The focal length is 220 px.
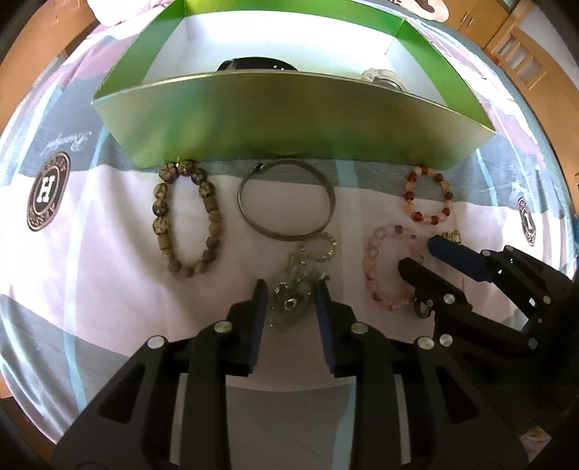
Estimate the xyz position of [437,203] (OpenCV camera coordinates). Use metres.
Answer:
(0.129, -0.024, 0.162)

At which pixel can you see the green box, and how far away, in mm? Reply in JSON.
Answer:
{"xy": [290, 119], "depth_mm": 111}

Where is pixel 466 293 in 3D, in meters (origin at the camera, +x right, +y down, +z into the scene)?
(0.158, 0.057, 0.144)

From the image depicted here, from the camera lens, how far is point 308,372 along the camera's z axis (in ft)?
0.38

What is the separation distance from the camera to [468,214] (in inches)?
6.55

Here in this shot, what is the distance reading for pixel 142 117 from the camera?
0.09m

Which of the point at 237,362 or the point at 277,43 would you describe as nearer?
the point at 237,362

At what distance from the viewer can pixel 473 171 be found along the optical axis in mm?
186

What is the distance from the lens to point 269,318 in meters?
0.12

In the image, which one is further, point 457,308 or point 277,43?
point 277,43

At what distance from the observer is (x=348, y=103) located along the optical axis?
99 millimetres

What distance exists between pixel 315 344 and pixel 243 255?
6.9cm

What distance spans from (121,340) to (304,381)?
0.397 ft

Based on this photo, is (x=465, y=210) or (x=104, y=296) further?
(x=465, y=210)

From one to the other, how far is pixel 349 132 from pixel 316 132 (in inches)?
0.85

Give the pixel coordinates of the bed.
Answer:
[91,289]

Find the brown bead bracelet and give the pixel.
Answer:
[186,221]

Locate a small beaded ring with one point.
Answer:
(320, 248)

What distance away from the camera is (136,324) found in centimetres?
10.6

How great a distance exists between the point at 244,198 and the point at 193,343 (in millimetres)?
93

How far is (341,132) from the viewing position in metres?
0.12

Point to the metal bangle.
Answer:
[286,203]
